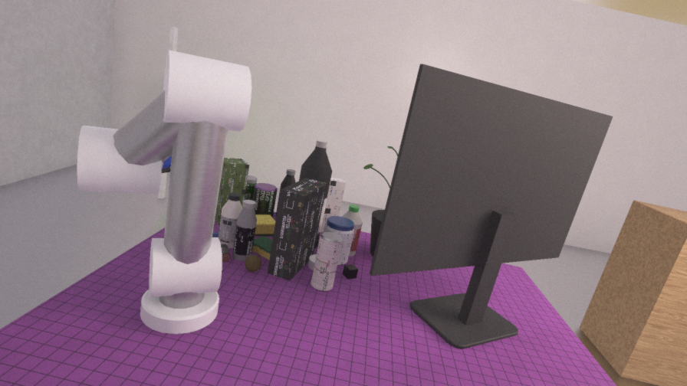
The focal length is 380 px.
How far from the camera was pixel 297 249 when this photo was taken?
0.907 metres

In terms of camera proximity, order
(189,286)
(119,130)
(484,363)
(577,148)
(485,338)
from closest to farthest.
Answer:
(119,130), (189,286), (484,363), (485,338), (577,148)

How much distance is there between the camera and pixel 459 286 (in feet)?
3.521

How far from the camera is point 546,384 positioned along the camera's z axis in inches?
29.22

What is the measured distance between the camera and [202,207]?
623 millimetres

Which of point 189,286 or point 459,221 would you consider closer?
point 189,286

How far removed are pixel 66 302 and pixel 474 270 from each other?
0.808 m

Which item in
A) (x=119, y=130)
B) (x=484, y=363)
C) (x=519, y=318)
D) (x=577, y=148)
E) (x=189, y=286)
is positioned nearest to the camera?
(x=119, y=130)

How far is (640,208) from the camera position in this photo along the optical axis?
7.582 feet

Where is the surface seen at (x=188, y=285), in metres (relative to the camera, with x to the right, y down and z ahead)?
(-0.269, 0.160, 0.665)

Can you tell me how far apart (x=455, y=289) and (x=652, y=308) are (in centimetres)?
172.8

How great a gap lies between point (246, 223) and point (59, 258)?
189.7 centimetres

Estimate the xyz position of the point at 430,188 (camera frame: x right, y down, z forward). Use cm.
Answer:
(16.0, -0.8, 70.7)

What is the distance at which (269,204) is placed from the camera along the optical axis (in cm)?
123.2

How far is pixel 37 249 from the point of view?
7.354ft

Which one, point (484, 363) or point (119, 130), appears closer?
point (119, 130)

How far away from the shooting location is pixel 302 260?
977mm

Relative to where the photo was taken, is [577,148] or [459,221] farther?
[577,148]

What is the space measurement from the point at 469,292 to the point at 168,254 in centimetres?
62.8

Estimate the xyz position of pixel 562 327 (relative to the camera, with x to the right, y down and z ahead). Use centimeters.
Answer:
(55.3, 34.0, 96.9)

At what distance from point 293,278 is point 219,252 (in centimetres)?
28.3

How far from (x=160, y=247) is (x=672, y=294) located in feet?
8.243

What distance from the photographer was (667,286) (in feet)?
6.630
